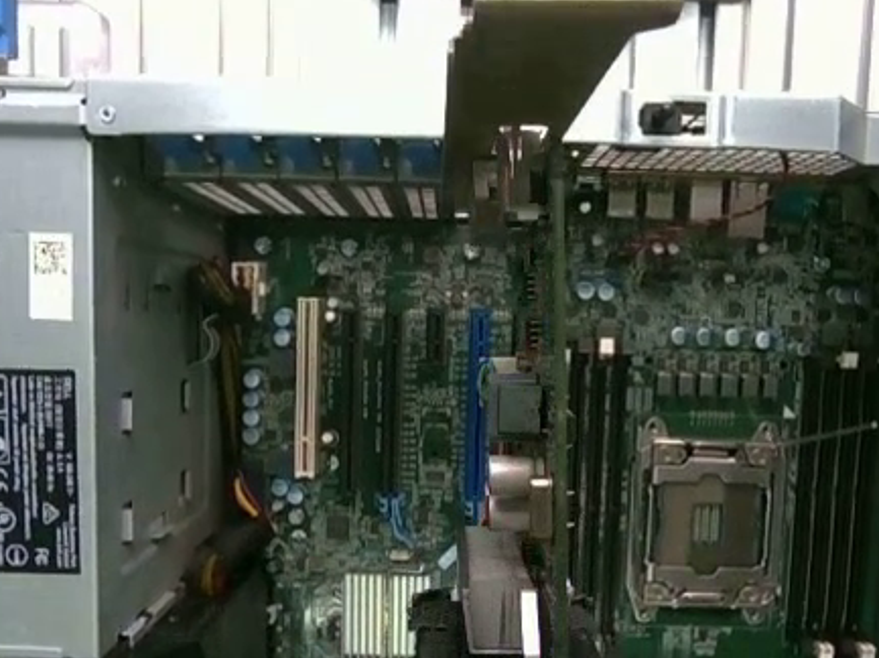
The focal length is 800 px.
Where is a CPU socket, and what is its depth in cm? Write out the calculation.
Position in the image: (707, 498)
Edges: (703, 608), (709, 442)
Size in pixels = √((709 − 703)² + (608 − 442)²) = 166 px
Physical size ≈ 8.3 cm
Distance = focal length × physical size / size in pixels = 800 × 8.3 / 166 = 40.0 cm
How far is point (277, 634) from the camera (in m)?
0.396
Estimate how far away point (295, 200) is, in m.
0.327
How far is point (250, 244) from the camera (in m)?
0.382
